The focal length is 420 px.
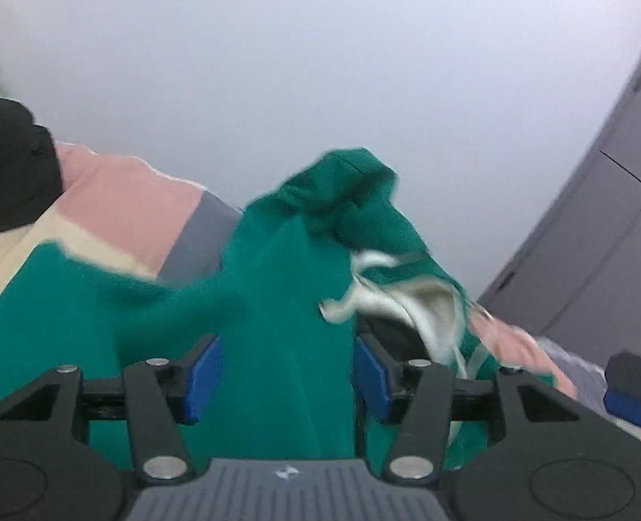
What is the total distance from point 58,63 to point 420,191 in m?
1.364

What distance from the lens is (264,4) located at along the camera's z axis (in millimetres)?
1074

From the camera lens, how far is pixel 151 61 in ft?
3.754

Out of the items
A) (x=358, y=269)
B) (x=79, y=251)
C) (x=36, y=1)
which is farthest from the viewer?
(x=36, y=1)

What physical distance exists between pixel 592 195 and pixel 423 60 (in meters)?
0.820

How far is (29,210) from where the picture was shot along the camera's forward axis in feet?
1.023

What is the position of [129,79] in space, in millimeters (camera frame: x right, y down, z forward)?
(-616, -594, 1172)

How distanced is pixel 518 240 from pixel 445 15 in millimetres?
951

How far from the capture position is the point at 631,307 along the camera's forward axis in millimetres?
1063

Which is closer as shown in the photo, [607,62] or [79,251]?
[79,251]

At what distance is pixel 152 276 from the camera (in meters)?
0.337

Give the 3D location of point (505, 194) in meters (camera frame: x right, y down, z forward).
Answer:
(0.713, -0.248, 1.487)

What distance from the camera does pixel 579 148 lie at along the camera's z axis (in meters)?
1.379

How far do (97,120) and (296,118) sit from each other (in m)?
0.693

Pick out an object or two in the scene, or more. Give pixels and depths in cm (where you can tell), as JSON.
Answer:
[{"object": "bed", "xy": [112, 197], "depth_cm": 38.5}, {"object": "green hoodie", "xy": [291, 276]}]

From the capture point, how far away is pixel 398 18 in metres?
1.117

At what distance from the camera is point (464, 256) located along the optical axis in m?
1.649

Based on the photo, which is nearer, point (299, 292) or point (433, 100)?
point (299, 292)
